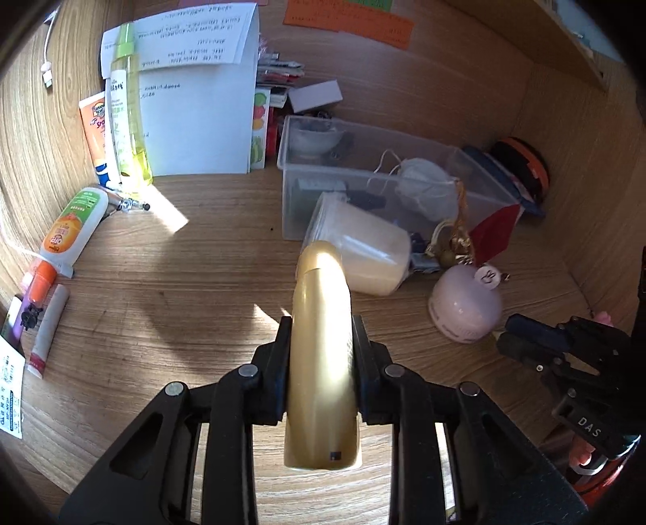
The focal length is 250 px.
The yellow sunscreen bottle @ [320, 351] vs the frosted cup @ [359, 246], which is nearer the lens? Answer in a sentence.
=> From the camera's viewpoint, the closer of the yellow sunscreen bottle @ [320, 351] and the frosted cup @ [359, 246] is the yellow sunscreen bottle.
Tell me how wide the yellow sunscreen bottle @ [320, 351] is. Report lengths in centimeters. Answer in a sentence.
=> The estimated width of the yellow sunscreen bottle @ [320, 351] is 2.4 cm.
